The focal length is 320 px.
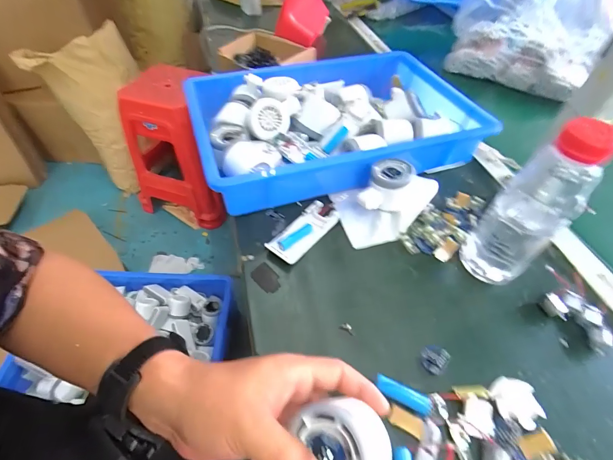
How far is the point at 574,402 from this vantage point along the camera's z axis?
31.4 centimetres

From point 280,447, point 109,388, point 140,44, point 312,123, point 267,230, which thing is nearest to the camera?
point 280,447

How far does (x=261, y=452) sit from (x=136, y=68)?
1387mm

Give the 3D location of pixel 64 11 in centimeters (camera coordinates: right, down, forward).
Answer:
(-78.6, -70.9, 104.7)

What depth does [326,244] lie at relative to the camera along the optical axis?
1.363ft

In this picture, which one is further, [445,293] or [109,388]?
[445,293]

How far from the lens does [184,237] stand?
132.6 centimetres

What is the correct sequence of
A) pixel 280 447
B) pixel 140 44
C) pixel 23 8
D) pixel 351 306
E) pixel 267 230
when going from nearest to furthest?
pixel 280 447 → pixel 351 306 → pixel 267 230 → pixel 23 8 → pixel 140 44

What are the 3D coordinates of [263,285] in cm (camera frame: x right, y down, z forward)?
(-5.1, 6.5, 37.8)

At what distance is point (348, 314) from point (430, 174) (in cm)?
28.5

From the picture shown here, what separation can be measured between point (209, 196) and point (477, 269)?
3.461 feet

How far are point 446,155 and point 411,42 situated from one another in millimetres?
690

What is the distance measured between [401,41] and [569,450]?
3.477ft

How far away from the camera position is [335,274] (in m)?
0.384

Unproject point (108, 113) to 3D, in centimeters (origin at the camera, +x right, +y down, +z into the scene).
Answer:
(-76.2, -44.8, 124.1)

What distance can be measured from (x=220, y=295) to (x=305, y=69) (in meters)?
0.697

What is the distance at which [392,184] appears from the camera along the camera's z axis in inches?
16.72

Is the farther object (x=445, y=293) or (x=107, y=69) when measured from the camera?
(x=107, y=69)

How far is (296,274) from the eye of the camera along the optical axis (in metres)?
0.388

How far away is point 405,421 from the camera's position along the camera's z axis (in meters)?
0.293

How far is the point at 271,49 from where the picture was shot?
0.740 m

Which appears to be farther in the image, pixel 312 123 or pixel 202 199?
pixel 202 199

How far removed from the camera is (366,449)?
0.726ft
